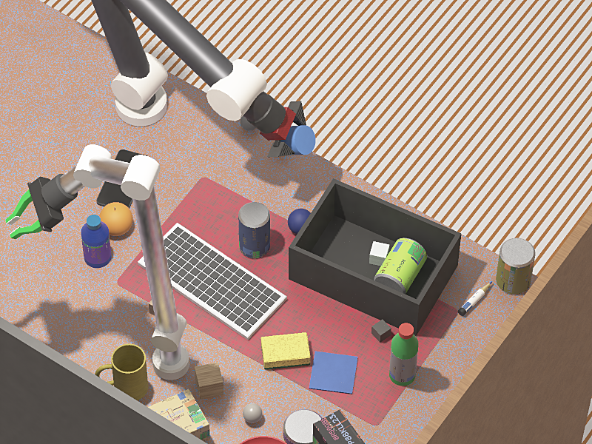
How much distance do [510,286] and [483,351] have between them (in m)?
0.721

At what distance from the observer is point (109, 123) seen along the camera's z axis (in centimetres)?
513.9

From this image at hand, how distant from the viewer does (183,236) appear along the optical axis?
4.944 metres

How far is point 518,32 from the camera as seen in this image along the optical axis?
6231 mm

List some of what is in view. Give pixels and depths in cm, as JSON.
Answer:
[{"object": "marker", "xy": [473, 300], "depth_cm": 485.8}, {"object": "keyboard", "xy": [218, 283], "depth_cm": 488.1}]

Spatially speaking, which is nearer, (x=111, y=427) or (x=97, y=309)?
(x=111, y=427)

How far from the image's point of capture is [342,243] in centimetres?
495.3

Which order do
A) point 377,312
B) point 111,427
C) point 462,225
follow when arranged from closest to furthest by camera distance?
point 111,427
point 377,312
point 462,225

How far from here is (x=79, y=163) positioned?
4.405 m

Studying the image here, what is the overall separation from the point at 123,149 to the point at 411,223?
67.5 cm

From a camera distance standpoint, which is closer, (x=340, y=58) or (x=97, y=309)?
(x=97, y=309)

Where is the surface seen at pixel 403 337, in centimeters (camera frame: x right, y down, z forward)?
(21.4, 22.9, 462.6)

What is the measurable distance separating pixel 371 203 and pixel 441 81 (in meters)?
1.305

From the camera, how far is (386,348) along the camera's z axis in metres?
4.808

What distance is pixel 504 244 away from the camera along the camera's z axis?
4.826 m

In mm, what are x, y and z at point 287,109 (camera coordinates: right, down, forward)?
(-18, -235, 4832)

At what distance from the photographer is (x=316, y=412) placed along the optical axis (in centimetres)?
468.4

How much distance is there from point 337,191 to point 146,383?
0.590 m
